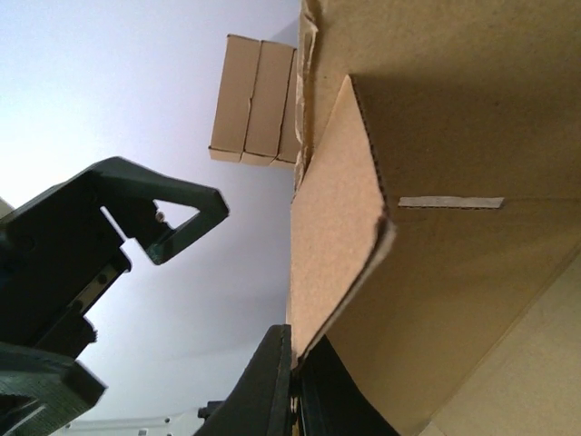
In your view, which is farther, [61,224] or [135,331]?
[135,331]

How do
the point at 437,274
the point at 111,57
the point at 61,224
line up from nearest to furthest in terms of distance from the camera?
1. the point at 437,274
2. the point at 61,224
3. the point at 111,57

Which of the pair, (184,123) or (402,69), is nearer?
(402,69)

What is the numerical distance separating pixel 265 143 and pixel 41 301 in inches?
16.77

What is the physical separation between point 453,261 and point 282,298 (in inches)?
24.76

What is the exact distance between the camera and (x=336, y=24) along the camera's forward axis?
0.064 m

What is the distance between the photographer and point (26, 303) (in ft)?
0.517

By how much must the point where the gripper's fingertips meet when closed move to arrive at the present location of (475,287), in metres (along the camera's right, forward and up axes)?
(0.068, 0.037, 0.008)

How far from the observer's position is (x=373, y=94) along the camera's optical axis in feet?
0.247

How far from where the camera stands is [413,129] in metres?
0.084

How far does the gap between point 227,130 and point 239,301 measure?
345 millimetres

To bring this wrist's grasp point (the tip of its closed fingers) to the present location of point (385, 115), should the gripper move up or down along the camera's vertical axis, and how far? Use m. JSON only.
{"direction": "up", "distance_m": 0.058}

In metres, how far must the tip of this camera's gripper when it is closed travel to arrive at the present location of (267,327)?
0.660

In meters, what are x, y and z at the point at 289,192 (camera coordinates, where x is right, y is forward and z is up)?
(0.001, 0.722, 0.053)

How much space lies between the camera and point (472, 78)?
7.8cm

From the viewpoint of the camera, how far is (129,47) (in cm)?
65.5

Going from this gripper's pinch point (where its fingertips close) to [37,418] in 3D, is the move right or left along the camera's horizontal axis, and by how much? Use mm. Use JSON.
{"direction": "left", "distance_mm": 80}

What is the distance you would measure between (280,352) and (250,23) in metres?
0.748

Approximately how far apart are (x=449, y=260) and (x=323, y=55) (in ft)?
0.278

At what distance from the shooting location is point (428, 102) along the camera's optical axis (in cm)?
8.0

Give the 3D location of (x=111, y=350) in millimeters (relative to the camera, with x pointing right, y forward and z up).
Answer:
(-336, 664, -250)

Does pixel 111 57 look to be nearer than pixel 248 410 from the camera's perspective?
No

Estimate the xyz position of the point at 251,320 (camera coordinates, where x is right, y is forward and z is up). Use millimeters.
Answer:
(-77, 718, -207)

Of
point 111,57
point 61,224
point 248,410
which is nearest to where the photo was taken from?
point 248,410

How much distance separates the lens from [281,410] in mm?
57

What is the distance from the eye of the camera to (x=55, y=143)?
0.636 meters
